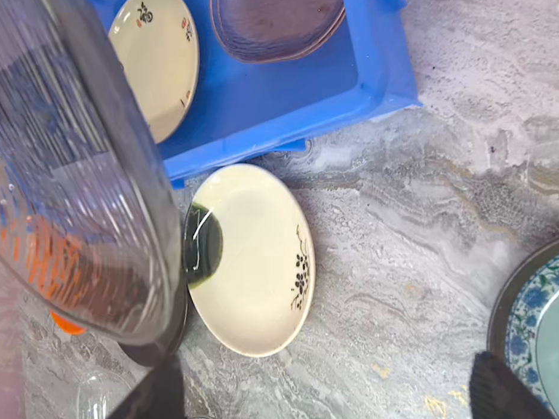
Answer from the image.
- Tell me the distance from the camera to pixel (209,413). Use inches. Round it. Just the number.
= 17
- Tell me the distance from the camera to pixel (183,193). Use inches. Round it. Just the number.
= 17
- Tell me the distance from the camera to pixel (24,306). Use inches. Round it. Just the number.
= 27
- Tell me the distance from the camera to pixel (317,114). Use inches. Round it. Just the number.
= 8
- Tell me the distance from the camera to pixel (234,179). Use inches. Round it. Just the number.
= 14
- Tell me the distance from the camera to pixel (313,3). Use inches. Round it. Just the number.
= 11
